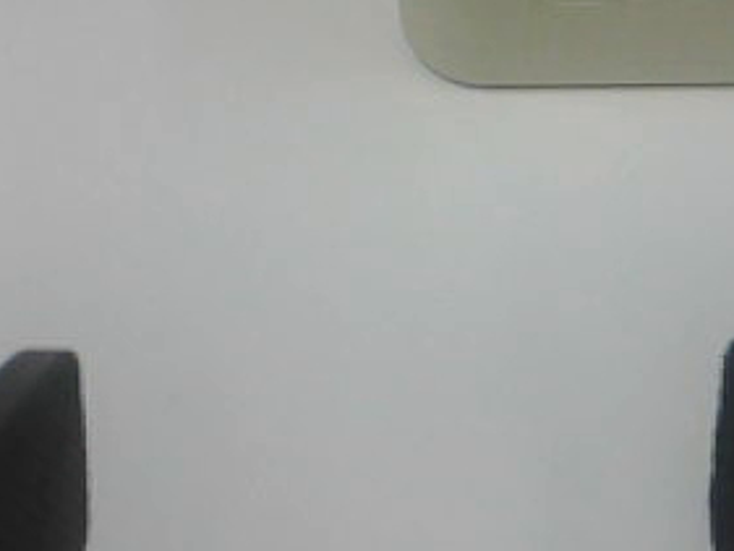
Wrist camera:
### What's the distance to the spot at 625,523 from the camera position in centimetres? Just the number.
37.8

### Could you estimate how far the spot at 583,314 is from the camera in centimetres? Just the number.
41.4

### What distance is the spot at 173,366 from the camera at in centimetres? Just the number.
40.9

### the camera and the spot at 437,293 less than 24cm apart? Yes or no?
No

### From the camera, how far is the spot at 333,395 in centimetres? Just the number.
40.2

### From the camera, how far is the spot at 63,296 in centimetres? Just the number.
42.4

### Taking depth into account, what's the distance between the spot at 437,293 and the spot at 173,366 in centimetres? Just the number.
8.5

